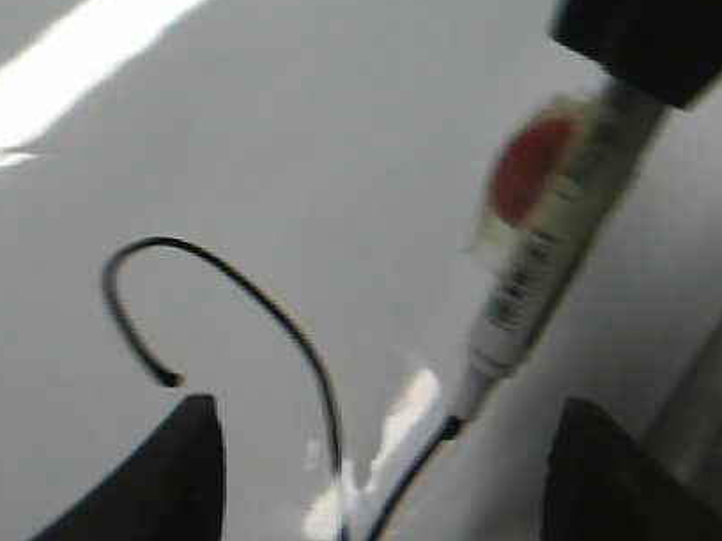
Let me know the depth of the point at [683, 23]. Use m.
0.138m
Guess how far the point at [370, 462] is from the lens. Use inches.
9.5in
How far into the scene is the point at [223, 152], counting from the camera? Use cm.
26.5cm
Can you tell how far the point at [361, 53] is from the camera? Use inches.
11.3in
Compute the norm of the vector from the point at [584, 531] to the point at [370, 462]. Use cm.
14.5cm
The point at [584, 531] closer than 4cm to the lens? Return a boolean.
false
